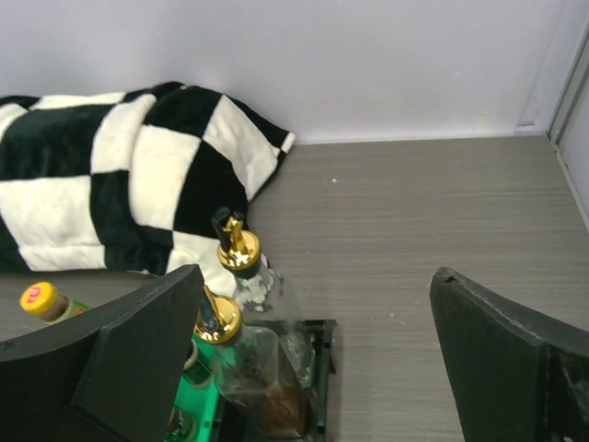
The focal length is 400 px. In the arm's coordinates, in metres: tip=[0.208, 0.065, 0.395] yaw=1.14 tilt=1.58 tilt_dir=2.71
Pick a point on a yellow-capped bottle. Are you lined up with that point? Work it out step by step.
Yellow-capped bottle: at (47, 304)
Going straight down, the gripper lands: below the picture
Gap right in the picture ≈ -0.302 m
Gap up in the picture ≈ 0.118 m
Picture right, in the arm's axes = (cos(yaw), sin(yaw)) = (cos(1.14), sin(1.14)) = (0.418, 0.909)
Picture up, in the arm's axes = (-sin(yaw), cos(yaw)) = (-0.909, 0.418)
Move = gap right * picture right + gap up * picture up = -0.302 * (0.418, 0.909) + 0.118 * (-0.909, 0.418) = (-0.233, -0.225) m
Target = tip + move = (0.208, 0.065) + (-0.233, -0.225) = (-0.025, -0.160) m
Distance to move = sqrt((-0.233)^2 + (-0.225)^2) = 0.324 m
Lined up (within 0.02 m)? 0.324 >= 0.02, so no
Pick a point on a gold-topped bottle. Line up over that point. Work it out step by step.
Gold-topped bottle: at (263, 295)
Going straight down, the gripper lands: below the picture
Gap right in the picture ≈ -0.068 m
Gap up in the picture ≈ 0.096 m
Picture right, in the arm's axes = (cos(yaw), sin(yaw)) = (cos(1.14), sin(1.14)) = (0.418, 0.909)
Picture up, in the arm's axes = (-sin(yaw), cos(yaw)) = (-0.909, 0.418)
Move = gap right * picture right + gap up * picture up = -0.068 * (0.418, 0.909) + 0.096 * (-0.909, 0.418) = (-0.116, -0.022) m
Target = tip + move = (0.208, 0.065) + (-0.116, -0.022) = (0.092, 0.043) m
Distance to move = sqrt((-0.116)^2 + (-0.022)^2) = 0.118 m
Already lined up (within 0.02 m)? 0.118 >= 0.02, so no
